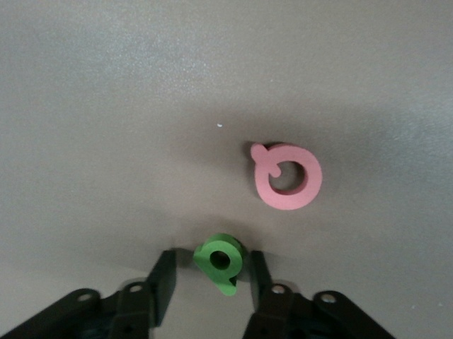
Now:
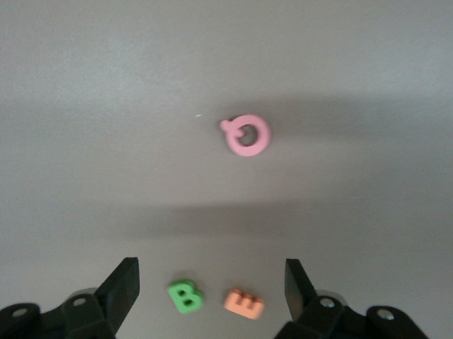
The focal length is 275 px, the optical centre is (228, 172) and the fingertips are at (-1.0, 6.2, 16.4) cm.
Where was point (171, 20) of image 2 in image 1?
out of view
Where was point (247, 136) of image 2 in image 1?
[283, 177]
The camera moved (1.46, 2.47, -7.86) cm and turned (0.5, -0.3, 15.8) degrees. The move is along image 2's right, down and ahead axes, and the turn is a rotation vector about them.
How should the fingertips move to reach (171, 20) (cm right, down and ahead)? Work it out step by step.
Match in image 1: out of view, so can't triangulate
Depth by eye ≈ 20.2 cm
Right of the camera = (x − centre x) × depth / focal length = (171 − 228) × 20.2 / 275 = -4.2 cm
Down from the camera = (y − centre y) × depth / focal length = (20 − 172) × 20.2 / 275 = -11.2 cm
Offset = (right, down, depth) − fingertips = (-4.2, -11.2, 20.2) − (-1.0, 6.2, 16.4) = (-3.2, -17.4, 3.8) cm
Between the fingers? no
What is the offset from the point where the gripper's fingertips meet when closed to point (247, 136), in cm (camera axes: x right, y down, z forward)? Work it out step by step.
Match in image 1: (283, 177)
Lens distortion: small
With the camera's turn undone = (283, 177) rotated by (-0.5, 0.3, -15.8) degrees = (284, 164)
Shift in x = 284 − 247 = 37 px
Pixels from centre = 284 − 228 = 56 px
Depth = (focal length × move right − pixels from centre × move ahead) / shift = (275 × 1.46 − 56 × (-7.86)) / 37 = (401.5 − (-440.16)) / 37 = 841.66 / 37 = 22.7 cm
Right of the camera = (x − centre x) × depth / focal length = (247 − 228) × 22.7 / 275 = 1.6 cm
Down from the camera = (y − centre y) × depth / focal length = (136 − 172) × 22.7 / 275 = -3.0 cm
Offset = (right, down, depth) − fingertips = (1.6, -3.0, 22.7) − (-1.0, 6.2, 16.4) = (2.6, -9.2, 6.3) cm
Between the fingers? no
